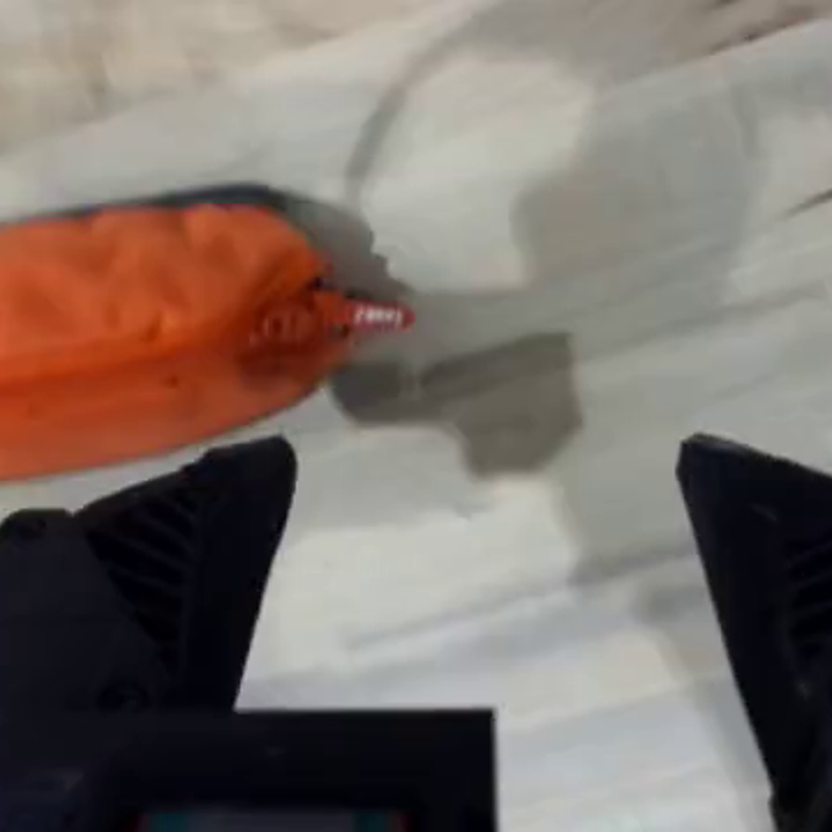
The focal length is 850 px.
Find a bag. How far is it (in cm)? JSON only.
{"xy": [8, 347], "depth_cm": 22.7}
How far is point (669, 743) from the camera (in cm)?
35.5
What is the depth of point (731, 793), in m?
0.361
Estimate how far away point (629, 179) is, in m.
0.297
